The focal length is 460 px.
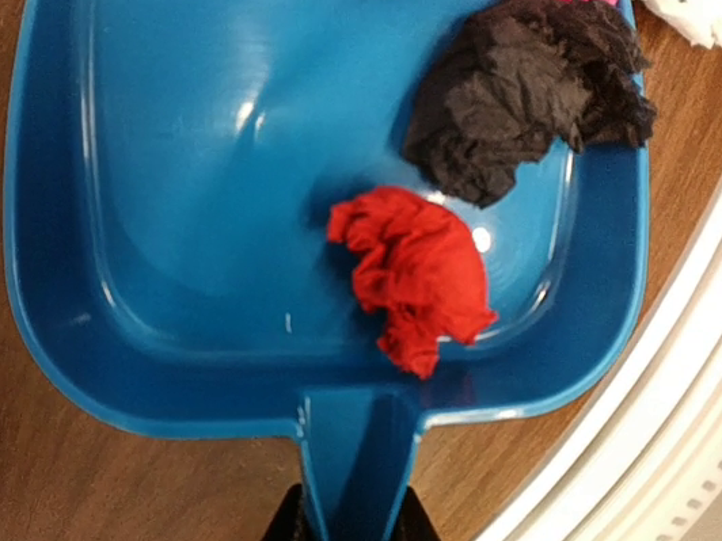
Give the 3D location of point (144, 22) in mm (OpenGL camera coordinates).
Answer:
(-43, 50, -75)

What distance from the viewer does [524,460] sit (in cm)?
13.1

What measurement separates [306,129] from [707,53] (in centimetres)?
12.6

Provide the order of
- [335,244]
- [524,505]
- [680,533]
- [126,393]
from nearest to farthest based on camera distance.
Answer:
[126,393], [335,244], [524,505], [680,533]

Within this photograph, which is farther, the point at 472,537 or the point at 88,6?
the point at 472,537

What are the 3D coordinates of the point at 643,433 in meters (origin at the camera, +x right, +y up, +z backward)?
(0.103, -0.059, -0.138)

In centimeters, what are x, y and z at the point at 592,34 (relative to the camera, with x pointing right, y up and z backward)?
(4.4, 4.5, -7.1)

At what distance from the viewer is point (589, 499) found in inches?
5.61

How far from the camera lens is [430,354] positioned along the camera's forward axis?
79 mm

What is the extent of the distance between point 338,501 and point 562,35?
0.315ft

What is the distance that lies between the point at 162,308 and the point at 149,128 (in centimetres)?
3.6

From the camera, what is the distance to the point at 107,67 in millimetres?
75

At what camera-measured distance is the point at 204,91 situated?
8.0cm

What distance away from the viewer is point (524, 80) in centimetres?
7.3

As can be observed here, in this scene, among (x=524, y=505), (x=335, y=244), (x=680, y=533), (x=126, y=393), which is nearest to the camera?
(x=126, y=393)

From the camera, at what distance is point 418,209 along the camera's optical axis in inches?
3.02

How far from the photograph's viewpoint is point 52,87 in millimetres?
64

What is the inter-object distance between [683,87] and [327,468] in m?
0.137

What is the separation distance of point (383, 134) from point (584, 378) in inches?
2.38

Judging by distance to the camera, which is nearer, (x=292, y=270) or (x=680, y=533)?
(x=292, y=270)

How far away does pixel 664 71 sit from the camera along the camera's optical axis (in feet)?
0.333

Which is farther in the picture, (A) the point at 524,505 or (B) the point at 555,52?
(A) the point at 524,505

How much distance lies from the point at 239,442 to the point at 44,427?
2.30 inches
